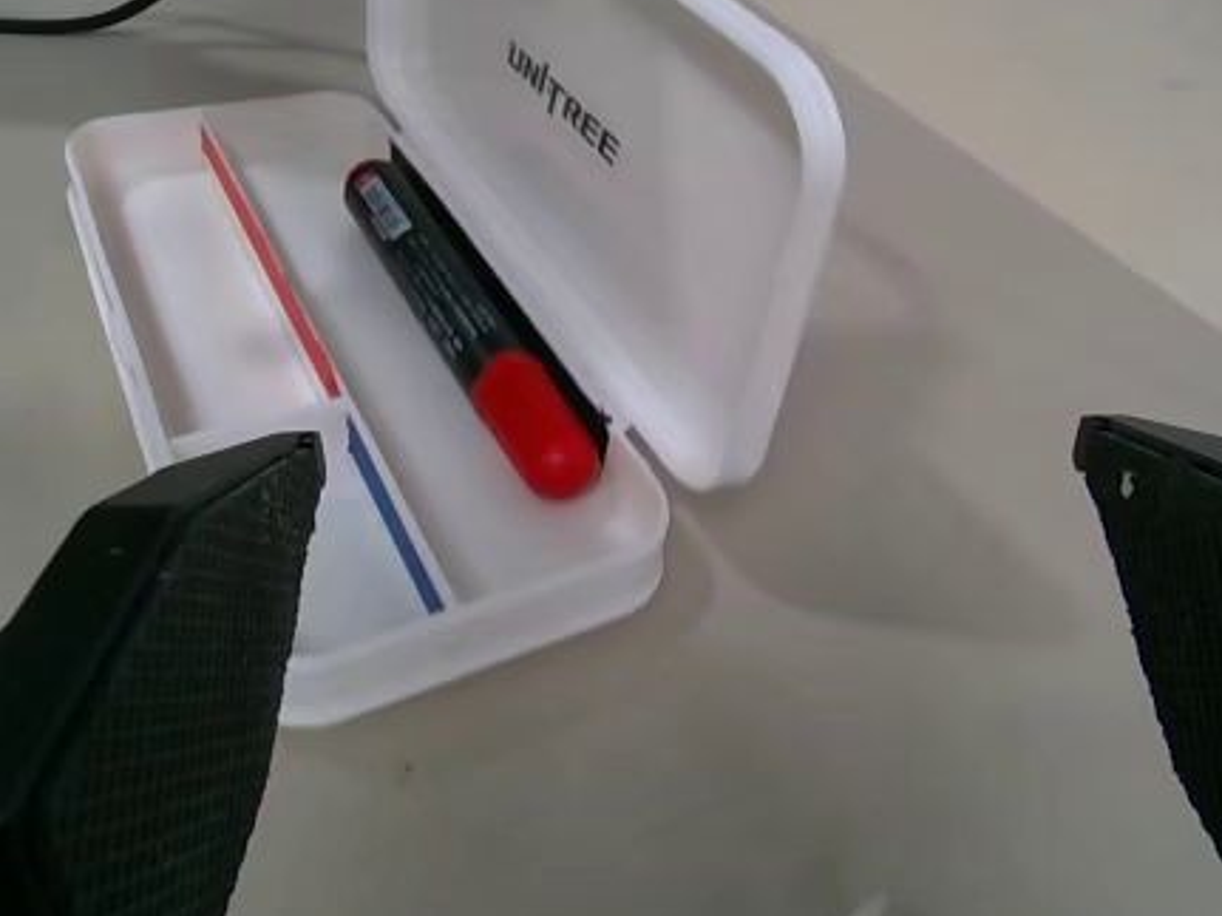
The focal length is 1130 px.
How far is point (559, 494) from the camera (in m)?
0.213
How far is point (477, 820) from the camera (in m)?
0.167
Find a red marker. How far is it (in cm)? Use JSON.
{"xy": [514, 398], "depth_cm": 21.8}
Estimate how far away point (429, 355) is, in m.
0.253
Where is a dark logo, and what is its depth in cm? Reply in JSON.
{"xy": [534, 72], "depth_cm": 23.4}
